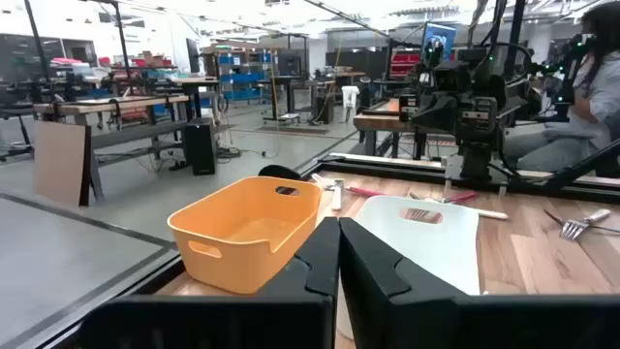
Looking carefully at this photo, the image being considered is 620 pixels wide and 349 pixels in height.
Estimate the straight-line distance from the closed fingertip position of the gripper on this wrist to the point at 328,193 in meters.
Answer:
0.568

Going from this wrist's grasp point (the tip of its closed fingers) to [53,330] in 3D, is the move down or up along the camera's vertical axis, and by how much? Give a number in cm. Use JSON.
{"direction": "down", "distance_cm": 12.9}

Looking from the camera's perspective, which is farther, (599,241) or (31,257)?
(31,257)

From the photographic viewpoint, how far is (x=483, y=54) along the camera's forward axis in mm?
564

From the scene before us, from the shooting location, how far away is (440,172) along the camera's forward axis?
2.562 ft

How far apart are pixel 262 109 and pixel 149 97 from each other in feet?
9.003

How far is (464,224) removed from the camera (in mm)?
403

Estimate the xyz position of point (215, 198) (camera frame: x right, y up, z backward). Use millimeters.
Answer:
(-141, -30, -457)

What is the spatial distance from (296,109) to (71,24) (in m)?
3.557

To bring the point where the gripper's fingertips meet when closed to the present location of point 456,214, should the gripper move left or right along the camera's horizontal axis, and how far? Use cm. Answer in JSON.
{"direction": "right", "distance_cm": 18.2}

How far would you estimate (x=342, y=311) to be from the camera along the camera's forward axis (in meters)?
0.327

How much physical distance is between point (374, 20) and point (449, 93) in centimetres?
494.5

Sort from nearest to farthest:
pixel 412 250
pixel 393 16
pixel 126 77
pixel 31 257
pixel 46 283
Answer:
pixel 412 250
pixel 46 283
pixel 31 257
pixel 126 77
pixel 393 16

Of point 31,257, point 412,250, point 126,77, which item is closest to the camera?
point 412,250

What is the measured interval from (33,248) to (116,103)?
1551mm

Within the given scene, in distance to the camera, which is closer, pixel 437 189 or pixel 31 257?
pixel 437 189

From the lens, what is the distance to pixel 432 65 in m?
0.583

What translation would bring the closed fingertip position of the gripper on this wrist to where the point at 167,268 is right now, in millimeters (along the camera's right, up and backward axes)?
(-189, -93, -276)

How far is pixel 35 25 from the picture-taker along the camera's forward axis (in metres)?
2.770

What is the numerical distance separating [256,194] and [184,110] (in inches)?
159.85

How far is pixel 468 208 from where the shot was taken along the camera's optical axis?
1.311 ft

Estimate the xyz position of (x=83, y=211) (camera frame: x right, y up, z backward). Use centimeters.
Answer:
(-197.6, -29.8, -269.0)

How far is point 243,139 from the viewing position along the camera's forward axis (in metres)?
5.163

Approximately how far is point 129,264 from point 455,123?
6.752 ft

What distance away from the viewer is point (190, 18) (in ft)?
15.844

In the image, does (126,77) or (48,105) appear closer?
(48,105)

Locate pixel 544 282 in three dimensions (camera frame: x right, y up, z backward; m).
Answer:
(0.288, -0.130, -0.384)
